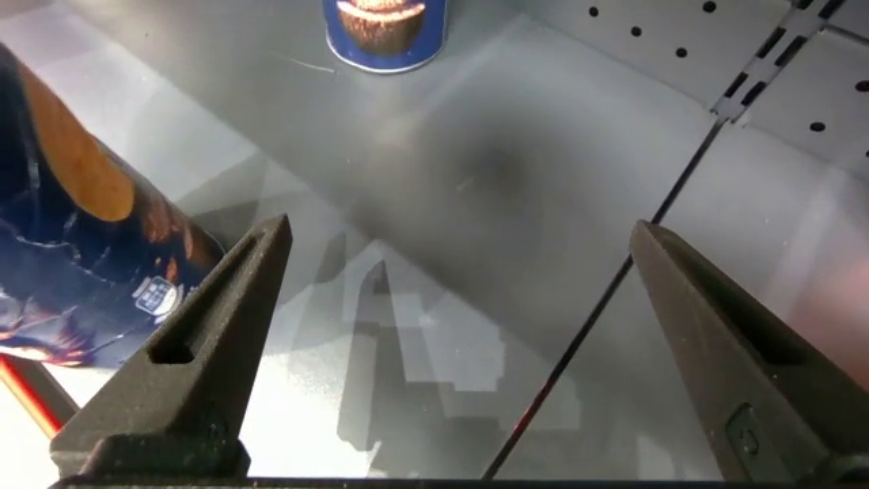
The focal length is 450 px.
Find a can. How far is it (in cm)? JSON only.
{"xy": [384, 33], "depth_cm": 22.6}
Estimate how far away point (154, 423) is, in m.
0.063
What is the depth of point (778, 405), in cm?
6.9
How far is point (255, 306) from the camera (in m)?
0.096
